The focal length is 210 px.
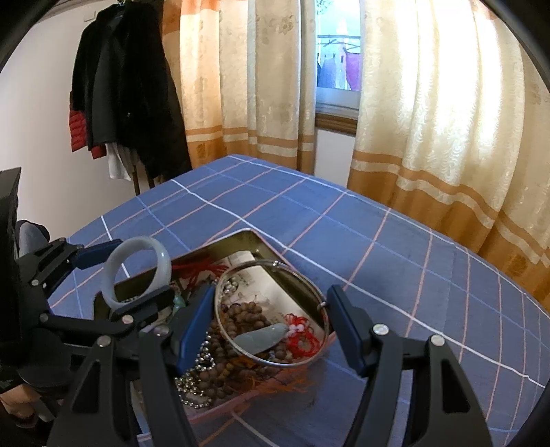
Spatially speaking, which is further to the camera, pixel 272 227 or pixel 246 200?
pixel 246 200

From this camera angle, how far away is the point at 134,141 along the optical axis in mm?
720

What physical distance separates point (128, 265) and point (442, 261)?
45.8cm

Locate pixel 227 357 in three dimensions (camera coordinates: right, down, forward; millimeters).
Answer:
(-30, 91, 135)

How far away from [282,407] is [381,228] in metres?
0.279

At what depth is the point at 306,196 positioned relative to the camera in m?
0.365

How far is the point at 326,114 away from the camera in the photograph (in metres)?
0.684

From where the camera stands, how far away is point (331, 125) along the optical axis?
2.273 feet

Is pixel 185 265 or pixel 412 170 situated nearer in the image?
pixel 185 265

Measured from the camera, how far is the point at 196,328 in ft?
0.263

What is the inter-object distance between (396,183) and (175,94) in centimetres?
105.2

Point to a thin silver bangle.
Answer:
(294, 274)

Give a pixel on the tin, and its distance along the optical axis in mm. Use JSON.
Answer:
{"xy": [254, 240], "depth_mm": 237}

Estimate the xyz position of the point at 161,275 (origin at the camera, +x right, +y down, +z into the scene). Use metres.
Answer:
(-0.080, 0.030, 0.142)

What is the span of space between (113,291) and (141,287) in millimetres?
46

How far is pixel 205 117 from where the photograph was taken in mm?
865

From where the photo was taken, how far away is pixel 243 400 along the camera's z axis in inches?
4.15

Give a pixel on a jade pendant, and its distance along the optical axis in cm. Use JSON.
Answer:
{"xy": [261, 335], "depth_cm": 13.5}

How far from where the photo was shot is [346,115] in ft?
2.142

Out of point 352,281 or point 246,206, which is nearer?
point 352,281
